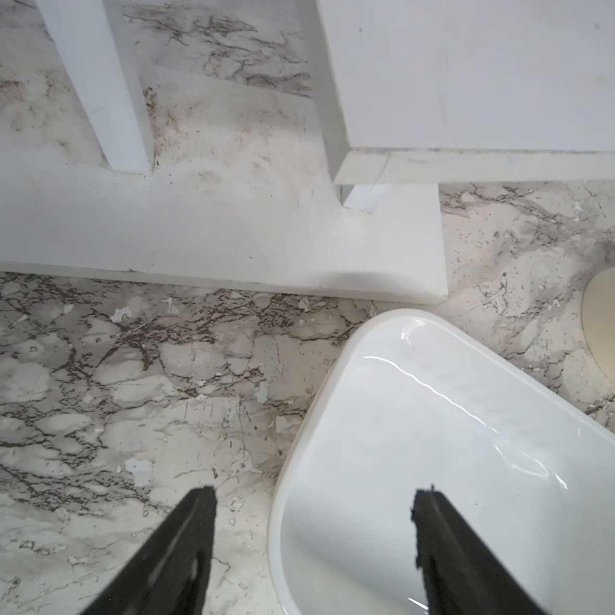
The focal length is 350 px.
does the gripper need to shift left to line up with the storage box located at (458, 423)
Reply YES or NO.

NO

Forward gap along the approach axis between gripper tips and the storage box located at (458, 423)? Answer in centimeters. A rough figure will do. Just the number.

14

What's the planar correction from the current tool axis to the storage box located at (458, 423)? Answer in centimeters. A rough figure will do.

right by 11, then down by 10

